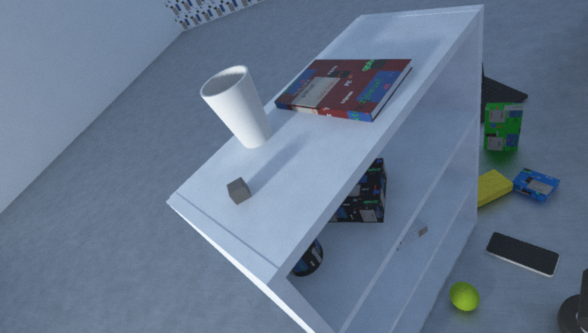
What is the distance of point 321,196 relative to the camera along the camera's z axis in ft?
1.078

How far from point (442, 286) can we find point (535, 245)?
254 mm

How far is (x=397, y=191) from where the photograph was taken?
0.538m

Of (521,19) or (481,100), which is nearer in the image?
(481,100)

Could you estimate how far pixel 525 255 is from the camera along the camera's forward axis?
2.490ft

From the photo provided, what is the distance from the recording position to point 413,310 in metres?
0.761

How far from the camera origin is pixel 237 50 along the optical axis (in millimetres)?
2703

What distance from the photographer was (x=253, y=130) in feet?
1.371

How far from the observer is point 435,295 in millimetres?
766

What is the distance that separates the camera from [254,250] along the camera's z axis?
0.313m

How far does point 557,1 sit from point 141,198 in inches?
90.05

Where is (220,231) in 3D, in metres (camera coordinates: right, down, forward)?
(-0.085, 0.075, 0.350)

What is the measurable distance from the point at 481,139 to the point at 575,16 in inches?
32.46

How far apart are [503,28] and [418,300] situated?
1.386m

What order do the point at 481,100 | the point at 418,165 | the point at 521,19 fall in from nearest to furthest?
the point at 418,165 < the point at 481,100 < the point at 521,19

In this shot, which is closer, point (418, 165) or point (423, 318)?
point (418, 165)

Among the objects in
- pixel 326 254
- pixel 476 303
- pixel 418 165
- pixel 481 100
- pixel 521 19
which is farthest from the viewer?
pixel 521 19

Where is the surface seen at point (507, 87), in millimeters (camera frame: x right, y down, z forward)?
(822, -306, 1164)

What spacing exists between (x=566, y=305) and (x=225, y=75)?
2.715 feet

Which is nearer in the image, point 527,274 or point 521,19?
point 527,274

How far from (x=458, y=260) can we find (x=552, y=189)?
324 millimetres

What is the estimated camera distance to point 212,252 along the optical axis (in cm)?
117.6

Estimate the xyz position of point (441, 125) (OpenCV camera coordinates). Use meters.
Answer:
(0.295, -0.081, 0.604)
